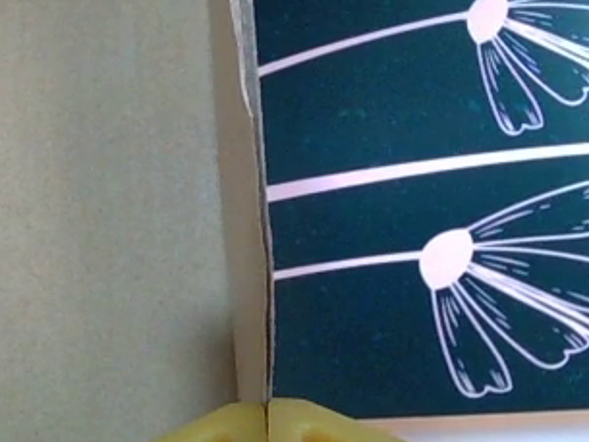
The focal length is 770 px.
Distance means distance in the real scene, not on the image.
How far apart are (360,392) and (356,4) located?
255mm

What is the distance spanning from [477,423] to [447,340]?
0.219ft

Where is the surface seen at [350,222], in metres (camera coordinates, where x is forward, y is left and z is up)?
(0.476, -0.034, -0.001)

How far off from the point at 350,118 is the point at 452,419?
21.9cm

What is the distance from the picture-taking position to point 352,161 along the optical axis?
461mm

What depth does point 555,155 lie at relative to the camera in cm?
45.4

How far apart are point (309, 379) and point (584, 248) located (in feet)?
0.634

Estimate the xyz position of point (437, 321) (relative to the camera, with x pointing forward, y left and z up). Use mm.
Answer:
(499, -91, -63)

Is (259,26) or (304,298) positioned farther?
(304,298)

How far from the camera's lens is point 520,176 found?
460 mm

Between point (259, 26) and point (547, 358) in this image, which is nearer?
point (259, 26)

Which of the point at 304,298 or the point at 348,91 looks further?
the point at 304,298

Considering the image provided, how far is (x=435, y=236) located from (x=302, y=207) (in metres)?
0.084

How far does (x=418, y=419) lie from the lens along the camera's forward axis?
0.528 meters

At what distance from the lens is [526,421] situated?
0.524m

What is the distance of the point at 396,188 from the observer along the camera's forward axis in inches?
18.35

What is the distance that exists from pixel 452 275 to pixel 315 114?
13.4 cm

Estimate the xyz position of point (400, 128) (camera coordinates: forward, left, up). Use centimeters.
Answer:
(45.2, -6.2, 5.5)

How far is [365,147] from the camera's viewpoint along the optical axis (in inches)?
18.00

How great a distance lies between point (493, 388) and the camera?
1.692ft

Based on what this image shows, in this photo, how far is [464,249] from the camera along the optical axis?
0.480 metres
